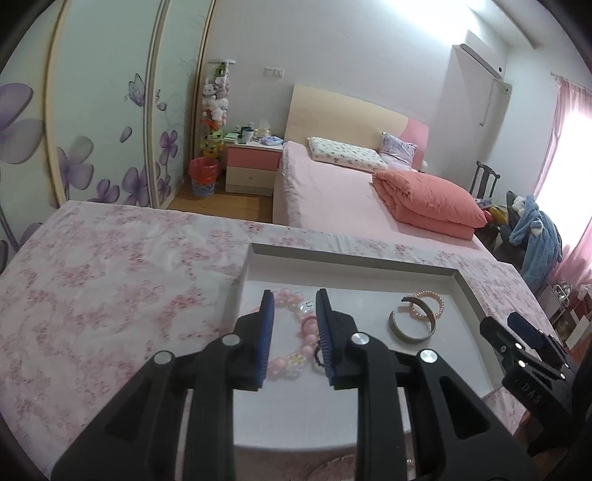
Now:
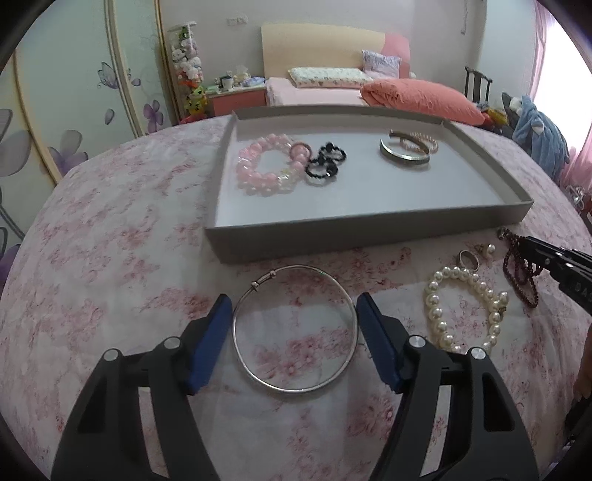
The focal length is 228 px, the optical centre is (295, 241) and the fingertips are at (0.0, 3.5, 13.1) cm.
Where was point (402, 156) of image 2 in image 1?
[409, 335]
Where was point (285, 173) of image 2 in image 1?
[294, 361]
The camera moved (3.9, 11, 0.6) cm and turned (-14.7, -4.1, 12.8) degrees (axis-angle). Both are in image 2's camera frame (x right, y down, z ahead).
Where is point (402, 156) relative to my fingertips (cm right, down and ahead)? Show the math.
Match in image 1: (409, 335)
Lens distortion: too large to triangulate
Estimated depth ≈ 21.7 cm
Right of the camera ≈ 11.8 cm
Down from the camera ≈ -9.3 cm
Offset = (right, down, depth) - fingertips = (11.8, -9.3, 21.7) - (0.0, 3.5, 13.1) = (11.8, -12.8, 8.6) cm
Between the fingers? no
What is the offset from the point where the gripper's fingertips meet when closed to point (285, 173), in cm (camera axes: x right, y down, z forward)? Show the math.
Match in image 1: (294, 361)
Lens distortion: too large to triangulate
Estimated depth ≈ 19.4 cm
Right of the camera ≈ -0.9 cm
Down from the camera ≈ -6.0 cm
Offset = (right, down, depth) - fingertips = (-0.9, -6.0, 19.4) - (0.0, 3.5, 13.1) = (-0.9, -9.5, 6.3) cm
Between the fingers? no
